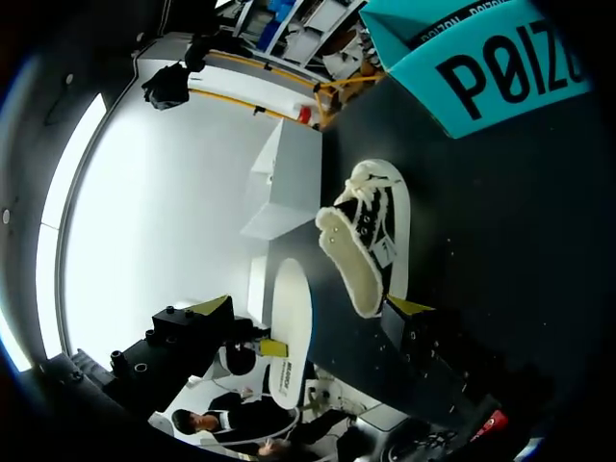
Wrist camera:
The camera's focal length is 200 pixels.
- What's the as-the-crow-flies distance from the shoe @ x=373, y=240 to the white box @ x=279, y=178? Use cm.
- around 31.8 cm
- What's the as-the-crow-flies distance from point x=448, y=101 to point x=421, y=130? Use cm.
- around 12.2 cm
- What's the as-the-crow-flies distance from point x=318, y=58 to point x=295, y=180? Use cm.
- around 243.7 cm
- What's the as-the-crow-flies distance from point x=349, y=267 to point x=417, y=77? Use cm.
- around 26.9 cm
- I need to know: is the shoe @ x=373, y=240 over 50 cm from the camera?
- no
